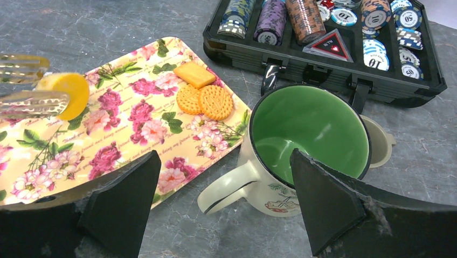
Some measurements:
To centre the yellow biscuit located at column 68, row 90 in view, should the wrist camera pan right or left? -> Left.
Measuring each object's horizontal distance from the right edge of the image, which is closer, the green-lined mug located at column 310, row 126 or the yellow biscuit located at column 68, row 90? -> The green-lined mug.
